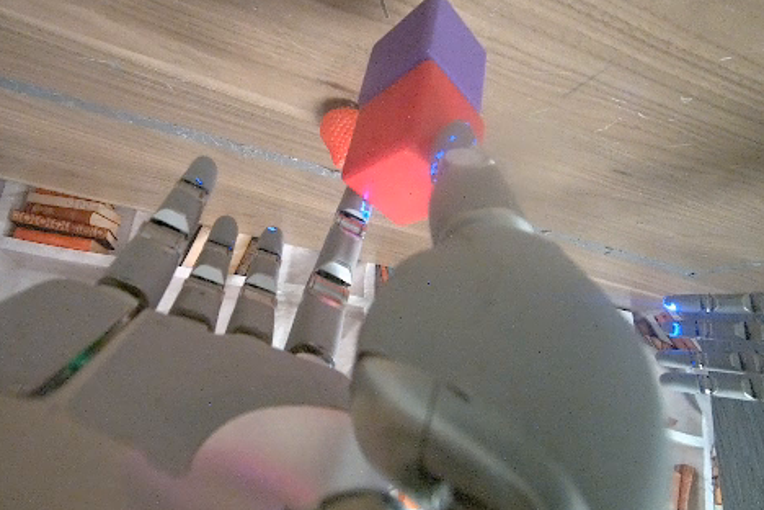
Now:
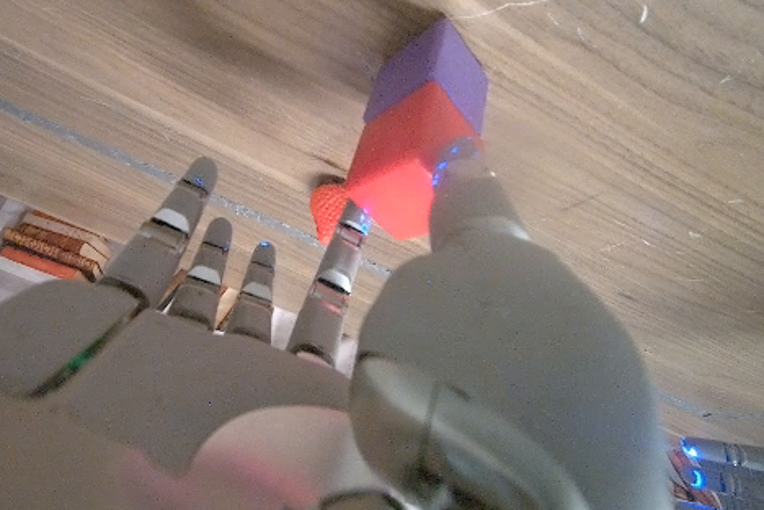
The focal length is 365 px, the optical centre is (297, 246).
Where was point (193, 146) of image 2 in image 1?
[197, 91]
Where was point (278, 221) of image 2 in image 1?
[287, 156]
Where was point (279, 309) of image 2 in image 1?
[290, 246]
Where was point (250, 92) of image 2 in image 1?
[253, 23]
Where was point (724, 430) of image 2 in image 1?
[703, 285]
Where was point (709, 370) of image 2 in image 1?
[695, 230]
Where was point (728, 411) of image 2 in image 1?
[711, 266]
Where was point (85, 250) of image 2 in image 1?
[95, 220]
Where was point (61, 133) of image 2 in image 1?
[58, 100]
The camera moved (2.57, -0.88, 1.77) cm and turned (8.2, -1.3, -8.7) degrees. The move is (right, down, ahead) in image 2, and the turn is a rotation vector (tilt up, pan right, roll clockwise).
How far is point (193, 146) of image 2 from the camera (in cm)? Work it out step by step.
In image 1: (197, 91)
Lens distortion: small, but non-square pixels can throw off triangulation
Depth by eye ≈ 30.9 cm
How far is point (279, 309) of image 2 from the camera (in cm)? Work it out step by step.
In image 1: (290, 246)
Lens distortion: small
Without the rotation = (290, 246) rotated by (-8.2, 1.3, 8.7) degrees = (294, 298)
Disparity in x = 294 - 279 = 15 px
Pixels from centre = 294 - 297 = -3 px
Depth = (focal length × move right - pixels from centre × move ahead) / disparity = (365 × 2.57 - (-3) × 1.77) / 15 = (938.05 - (-5.31)) / 15 = 943.36 / 15 = 62.9 cm
